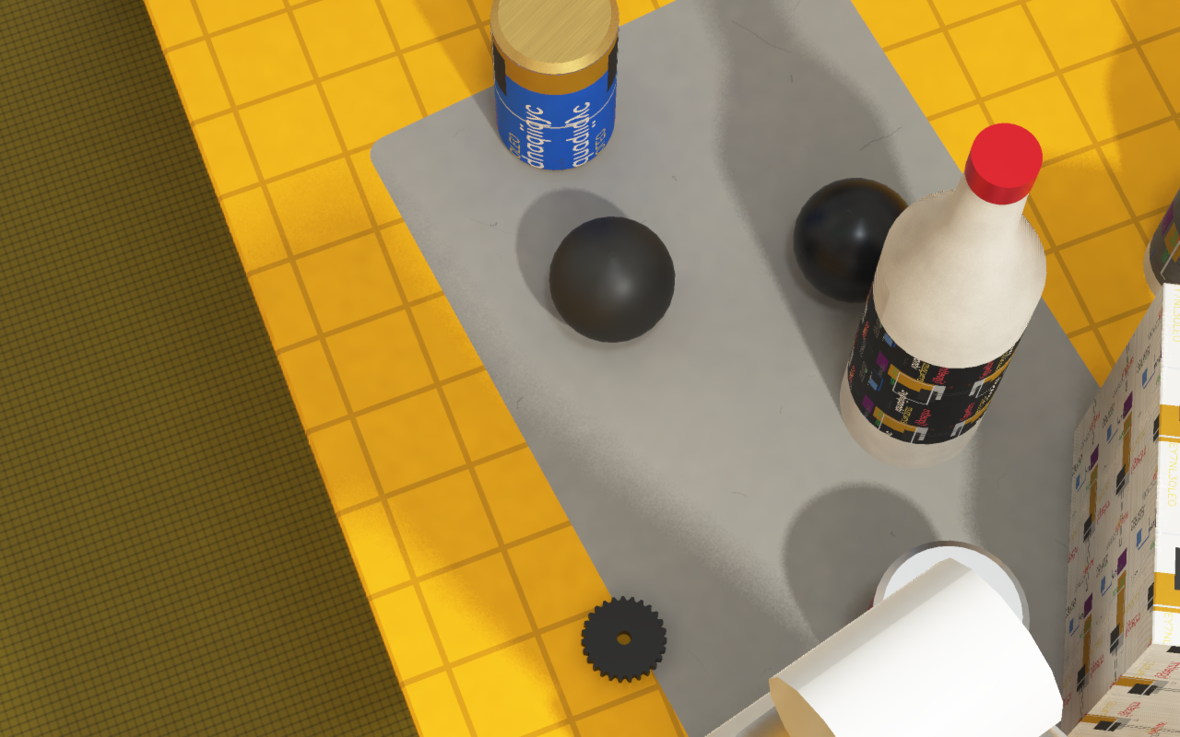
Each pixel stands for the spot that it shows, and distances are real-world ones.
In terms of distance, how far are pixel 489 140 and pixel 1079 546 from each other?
1.282 feet

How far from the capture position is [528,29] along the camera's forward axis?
122.9 cm

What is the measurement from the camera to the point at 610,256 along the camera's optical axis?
4.085 feet

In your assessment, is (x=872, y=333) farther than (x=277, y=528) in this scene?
No

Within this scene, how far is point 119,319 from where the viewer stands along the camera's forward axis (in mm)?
2324

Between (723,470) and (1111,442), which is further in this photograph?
(723,470)

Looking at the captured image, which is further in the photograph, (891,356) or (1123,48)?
(1123,48)

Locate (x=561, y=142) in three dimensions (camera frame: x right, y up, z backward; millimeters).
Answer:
(-15, 122, -1299)

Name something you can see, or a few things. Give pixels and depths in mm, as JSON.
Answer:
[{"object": "ball", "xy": [611, 279], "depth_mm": 1244}]

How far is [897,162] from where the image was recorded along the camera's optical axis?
1340 millimetres

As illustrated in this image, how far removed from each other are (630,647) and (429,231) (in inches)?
10.19

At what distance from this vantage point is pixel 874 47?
1365 millimetres

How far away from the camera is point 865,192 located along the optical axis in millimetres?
1263

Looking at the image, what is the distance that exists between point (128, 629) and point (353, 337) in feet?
3.266

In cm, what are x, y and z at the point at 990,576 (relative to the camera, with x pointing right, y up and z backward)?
(18.9, -9.8, -114.2)

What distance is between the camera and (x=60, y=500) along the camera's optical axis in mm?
2259

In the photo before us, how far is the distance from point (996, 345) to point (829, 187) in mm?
190

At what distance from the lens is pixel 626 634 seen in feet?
4.075
